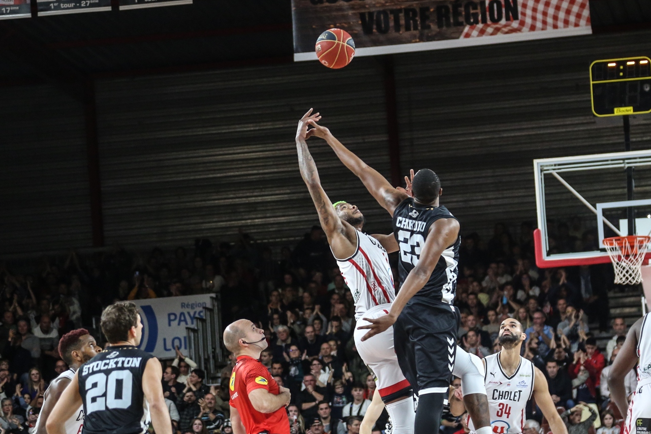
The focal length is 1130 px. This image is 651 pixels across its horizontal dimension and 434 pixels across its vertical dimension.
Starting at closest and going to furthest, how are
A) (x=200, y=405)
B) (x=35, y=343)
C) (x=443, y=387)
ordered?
(x=443, y=387), (x=200, y=405), (x=35, y=343)

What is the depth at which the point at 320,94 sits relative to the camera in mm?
26956

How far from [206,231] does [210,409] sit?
8455mm

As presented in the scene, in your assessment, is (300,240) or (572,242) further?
(300,240)

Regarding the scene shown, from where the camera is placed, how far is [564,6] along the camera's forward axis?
1716 cm

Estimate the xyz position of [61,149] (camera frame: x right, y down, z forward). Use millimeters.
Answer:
(-6433, -1637, 28059)

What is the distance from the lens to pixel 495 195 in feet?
85.2

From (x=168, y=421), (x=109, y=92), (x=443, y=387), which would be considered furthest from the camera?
(x=109, y=92)

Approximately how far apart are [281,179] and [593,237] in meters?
9.05

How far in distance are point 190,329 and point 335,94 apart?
6.77 meters

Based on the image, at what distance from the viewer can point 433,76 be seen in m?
26.3

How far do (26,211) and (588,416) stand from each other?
16.3m

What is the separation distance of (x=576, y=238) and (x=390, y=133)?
6578 mm

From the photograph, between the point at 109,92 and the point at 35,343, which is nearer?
the point at 35,343

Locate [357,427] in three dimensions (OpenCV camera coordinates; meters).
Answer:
(0.48, 3.22, 17.25)

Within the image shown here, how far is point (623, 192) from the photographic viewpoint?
2169 centimetres

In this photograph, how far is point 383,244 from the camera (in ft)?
31.5

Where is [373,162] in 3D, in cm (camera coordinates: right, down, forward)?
(114, -129, 2673)

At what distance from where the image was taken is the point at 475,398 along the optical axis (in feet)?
29.7

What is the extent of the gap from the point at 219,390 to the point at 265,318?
3.35m

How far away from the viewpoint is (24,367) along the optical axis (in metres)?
22.7

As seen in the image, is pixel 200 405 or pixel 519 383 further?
pixel 200 405

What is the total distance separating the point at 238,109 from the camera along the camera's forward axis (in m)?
27.4
